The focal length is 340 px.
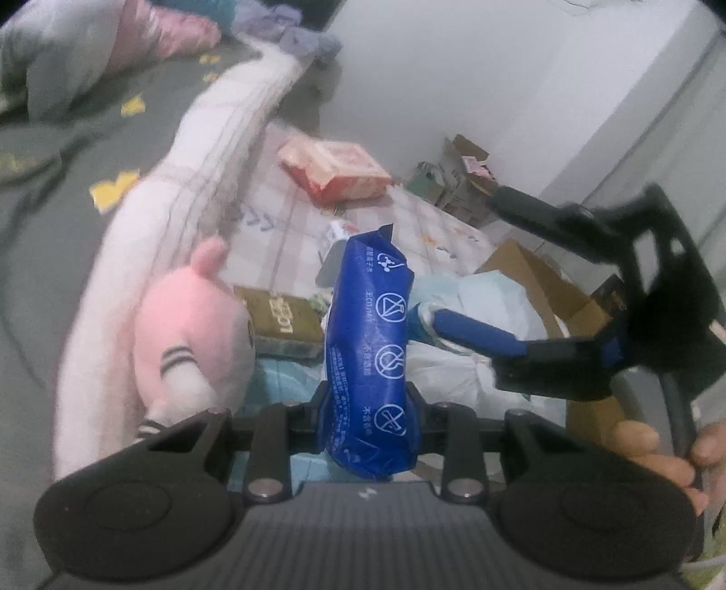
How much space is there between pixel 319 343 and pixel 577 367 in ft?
0.65

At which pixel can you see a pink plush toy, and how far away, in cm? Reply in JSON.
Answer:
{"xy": [191, 336], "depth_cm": 14.9}

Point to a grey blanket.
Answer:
(68,182)

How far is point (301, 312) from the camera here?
0.28m

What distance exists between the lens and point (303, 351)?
275mm

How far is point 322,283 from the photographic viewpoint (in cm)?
36.4

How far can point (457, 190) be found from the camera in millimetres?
1797

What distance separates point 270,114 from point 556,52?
80.30 inches

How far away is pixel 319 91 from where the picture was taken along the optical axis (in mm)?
1666

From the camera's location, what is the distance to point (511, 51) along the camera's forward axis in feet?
4.77

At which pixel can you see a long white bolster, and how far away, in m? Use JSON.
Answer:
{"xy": [182, 191], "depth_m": 0.249}

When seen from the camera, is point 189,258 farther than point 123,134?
No

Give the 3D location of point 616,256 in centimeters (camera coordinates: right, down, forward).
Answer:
(9.8, -2.1, 10.6)

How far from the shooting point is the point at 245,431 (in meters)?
0.09

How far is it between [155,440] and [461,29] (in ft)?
7.14

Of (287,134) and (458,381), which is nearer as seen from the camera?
(458,381)

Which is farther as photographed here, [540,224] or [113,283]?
[113,283]

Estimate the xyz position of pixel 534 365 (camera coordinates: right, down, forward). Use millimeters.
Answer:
(96, 32, 176)

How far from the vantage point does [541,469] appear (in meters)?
0.06

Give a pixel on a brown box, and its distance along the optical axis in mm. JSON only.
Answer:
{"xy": [282, 318], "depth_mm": 267}

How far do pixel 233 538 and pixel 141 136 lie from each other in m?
0.42

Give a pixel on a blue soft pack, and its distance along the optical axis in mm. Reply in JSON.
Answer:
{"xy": [369, 345], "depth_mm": 139}
